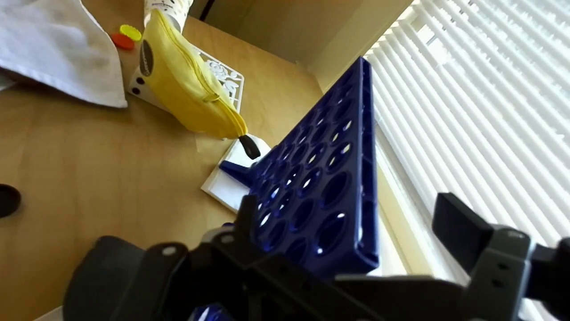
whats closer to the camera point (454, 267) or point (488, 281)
Point (488, 281).

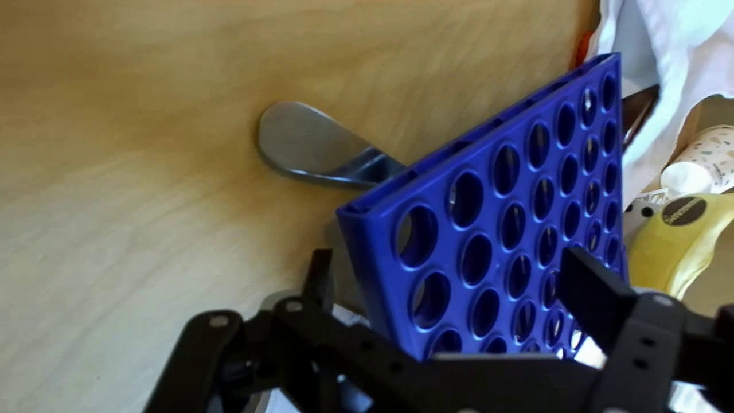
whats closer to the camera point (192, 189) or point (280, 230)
Point (192, 189).

